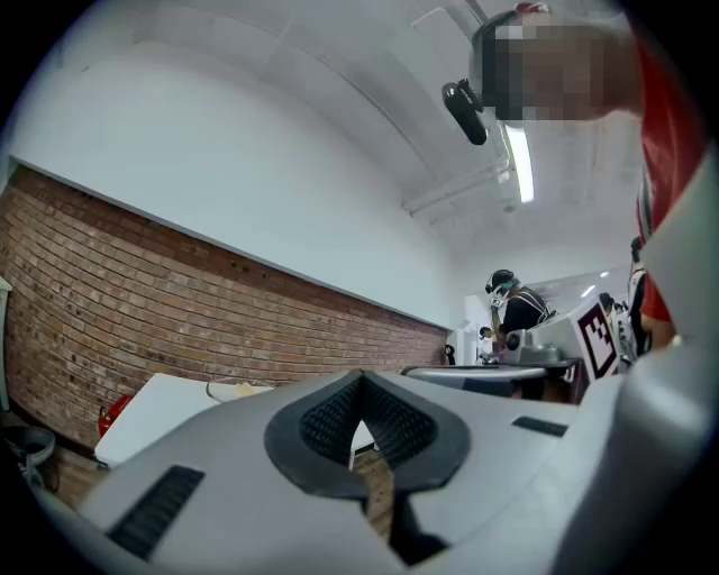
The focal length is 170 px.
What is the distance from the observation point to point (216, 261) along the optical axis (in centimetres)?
79.7

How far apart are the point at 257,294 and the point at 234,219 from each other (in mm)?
456

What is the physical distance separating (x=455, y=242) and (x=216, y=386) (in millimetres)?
3950

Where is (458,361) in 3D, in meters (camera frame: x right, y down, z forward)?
(1.856, 1.365, 2.753)

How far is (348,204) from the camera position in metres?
1.41

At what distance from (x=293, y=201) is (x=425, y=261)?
189.2 cm

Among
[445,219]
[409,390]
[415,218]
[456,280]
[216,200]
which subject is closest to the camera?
[409,390]

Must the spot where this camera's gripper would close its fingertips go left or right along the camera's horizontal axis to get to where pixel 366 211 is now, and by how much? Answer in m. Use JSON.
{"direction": "right", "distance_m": 0.068}

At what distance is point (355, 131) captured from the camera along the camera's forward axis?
154.2 cm

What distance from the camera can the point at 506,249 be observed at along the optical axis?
105.55 inches

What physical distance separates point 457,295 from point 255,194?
11.346 ft

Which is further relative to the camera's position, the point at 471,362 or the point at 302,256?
the point at 471,362

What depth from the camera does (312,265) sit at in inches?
42.73

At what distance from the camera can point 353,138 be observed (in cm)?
162.4

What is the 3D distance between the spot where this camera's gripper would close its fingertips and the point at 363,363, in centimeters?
147.3

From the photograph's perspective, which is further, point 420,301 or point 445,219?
point 445,219

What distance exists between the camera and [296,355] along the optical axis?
1.05 meters

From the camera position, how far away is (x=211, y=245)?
2.574 ft

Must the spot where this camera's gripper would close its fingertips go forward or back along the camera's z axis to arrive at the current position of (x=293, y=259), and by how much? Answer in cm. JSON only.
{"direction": "forward", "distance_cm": 88.6}

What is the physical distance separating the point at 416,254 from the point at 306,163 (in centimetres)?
164.2

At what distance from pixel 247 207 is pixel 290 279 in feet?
1.72

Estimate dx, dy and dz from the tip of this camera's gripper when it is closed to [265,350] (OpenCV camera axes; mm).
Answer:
(-573, 331, 813)

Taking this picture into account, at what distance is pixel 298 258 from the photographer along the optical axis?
101.8 cm

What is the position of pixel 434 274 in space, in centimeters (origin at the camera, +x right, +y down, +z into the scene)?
(115.8, -20.3, 248.6)

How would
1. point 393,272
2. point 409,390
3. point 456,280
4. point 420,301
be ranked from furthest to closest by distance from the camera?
1. point 456,280
2. point 420,301
3. point 393,272
4. point 409,390

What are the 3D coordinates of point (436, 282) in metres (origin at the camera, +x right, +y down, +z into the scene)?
(1.199, -0.082, 2.496)

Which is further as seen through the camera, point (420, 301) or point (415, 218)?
point (415, 218)
